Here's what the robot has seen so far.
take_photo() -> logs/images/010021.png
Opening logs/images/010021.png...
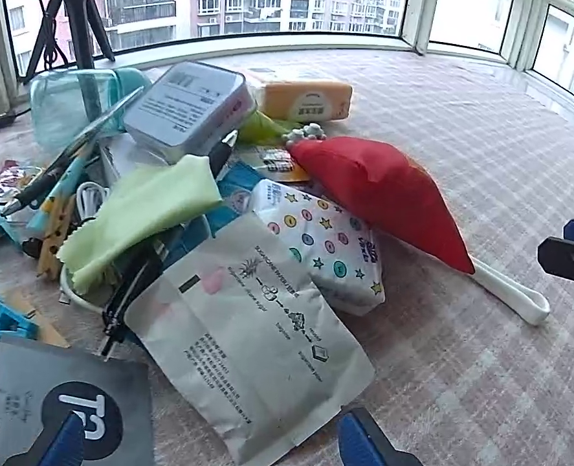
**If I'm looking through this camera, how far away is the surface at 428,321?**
Approximately 22.9 centimetres

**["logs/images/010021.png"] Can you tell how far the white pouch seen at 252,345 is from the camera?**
Approximately 15.8 centimetres

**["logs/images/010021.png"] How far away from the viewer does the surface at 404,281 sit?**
Approximately 25.2 centimetres

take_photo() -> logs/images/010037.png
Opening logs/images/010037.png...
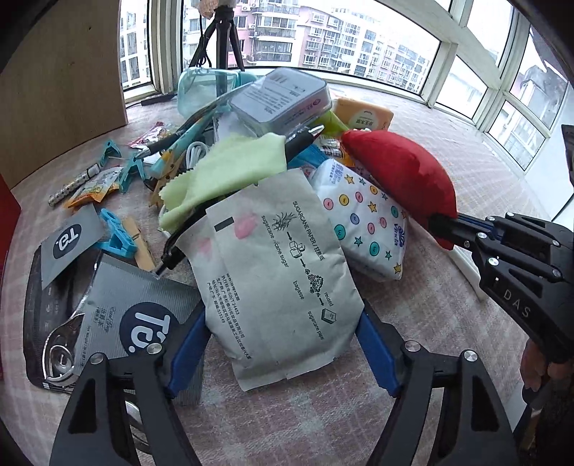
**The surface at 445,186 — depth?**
Approximately 10.6 centimetres

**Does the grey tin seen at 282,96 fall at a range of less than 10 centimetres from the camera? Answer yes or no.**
No

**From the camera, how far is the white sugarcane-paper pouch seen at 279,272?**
Approximately 9.5 centimetres

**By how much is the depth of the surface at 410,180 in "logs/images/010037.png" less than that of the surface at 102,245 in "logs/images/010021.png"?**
6.9 centimetres

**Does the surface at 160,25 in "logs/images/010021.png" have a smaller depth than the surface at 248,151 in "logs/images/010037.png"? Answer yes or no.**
No

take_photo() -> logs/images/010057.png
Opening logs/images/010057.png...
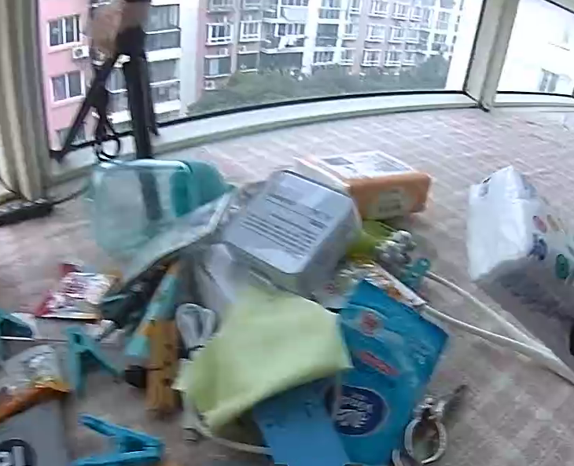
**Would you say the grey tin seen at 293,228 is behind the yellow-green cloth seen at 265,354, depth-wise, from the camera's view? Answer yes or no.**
Yes

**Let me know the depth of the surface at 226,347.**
Approximately 25.9 centimetres

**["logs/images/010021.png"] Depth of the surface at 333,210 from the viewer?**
Approximately 21.1 centimetres

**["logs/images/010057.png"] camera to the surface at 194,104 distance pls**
Approximately 63.7 centimetres

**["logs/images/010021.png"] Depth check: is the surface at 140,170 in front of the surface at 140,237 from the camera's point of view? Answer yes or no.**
No

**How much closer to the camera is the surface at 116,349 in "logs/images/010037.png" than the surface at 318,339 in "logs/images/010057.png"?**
15.6 centimetres

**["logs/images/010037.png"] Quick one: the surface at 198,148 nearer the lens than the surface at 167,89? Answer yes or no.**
Yes

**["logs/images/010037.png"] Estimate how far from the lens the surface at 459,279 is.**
Approximately 16.6 centimetres

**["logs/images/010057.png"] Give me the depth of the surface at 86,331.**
Approximately 31.1 centimetres

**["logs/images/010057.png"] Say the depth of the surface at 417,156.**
Approximately 65.4 centimetres

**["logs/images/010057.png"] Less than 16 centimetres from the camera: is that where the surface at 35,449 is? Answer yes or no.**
No

